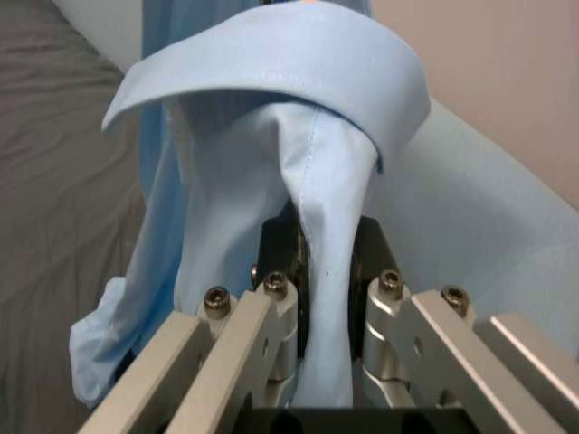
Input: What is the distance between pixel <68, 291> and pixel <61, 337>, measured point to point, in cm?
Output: 6 centimetres.
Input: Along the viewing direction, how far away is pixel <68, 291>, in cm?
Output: 51 centimetres.
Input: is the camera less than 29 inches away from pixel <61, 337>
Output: Yep.
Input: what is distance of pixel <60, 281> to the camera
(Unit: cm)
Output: 51 centimetres.
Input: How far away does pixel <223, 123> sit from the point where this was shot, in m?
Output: 0.13 metres.
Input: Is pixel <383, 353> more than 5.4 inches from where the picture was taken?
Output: Nope.
